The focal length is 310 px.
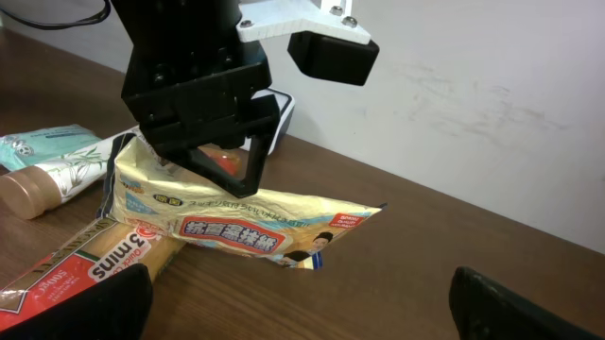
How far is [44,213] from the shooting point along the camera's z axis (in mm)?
316

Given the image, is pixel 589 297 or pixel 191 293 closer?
pixel 191 293

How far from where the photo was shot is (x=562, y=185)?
0.535m

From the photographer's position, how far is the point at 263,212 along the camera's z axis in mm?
236

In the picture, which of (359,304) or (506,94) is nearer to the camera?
(359,304)

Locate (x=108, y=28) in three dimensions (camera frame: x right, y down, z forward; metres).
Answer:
(-0.450, -0.330, 0.714)

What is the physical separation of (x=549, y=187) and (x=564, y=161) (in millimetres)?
53

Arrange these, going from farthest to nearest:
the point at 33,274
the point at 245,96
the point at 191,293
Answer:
the point at 191,293, the point at 33,274, the point at 245,96

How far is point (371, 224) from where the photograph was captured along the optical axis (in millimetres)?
451

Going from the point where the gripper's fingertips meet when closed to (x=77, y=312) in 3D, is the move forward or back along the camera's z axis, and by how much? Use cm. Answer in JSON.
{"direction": "back", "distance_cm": 3.0}

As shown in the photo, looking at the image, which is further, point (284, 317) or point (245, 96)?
point (284, 317)

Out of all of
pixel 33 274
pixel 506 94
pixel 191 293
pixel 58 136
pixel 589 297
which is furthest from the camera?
pixel 506 94

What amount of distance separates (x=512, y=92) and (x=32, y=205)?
0.665m

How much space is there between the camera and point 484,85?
1.683 feet

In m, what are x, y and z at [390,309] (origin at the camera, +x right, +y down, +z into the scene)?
(0.096, 0.149, 0.323)

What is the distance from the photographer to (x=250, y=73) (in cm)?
13.8

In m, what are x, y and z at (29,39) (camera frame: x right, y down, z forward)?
(-0.705, -0.339, 0.794)

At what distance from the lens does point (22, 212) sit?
29.7 cm

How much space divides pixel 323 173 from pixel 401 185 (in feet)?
0.519

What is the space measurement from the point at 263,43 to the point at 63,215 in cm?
45.0

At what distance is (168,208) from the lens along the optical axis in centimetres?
24.1

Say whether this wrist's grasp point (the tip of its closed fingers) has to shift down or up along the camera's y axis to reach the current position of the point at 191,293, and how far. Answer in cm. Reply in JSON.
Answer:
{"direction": "down", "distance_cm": 7.9}

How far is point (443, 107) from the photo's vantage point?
0.547 meters

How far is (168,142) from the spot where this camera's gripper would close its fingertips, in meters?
0.096

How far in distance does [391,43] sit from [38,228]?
1.817ft

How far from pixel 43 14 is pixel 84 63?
17.9 centimetres

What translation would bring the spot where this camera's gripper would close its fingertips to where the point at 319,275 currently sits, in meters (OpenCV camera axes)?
(0.023, 0.083, 0.244)
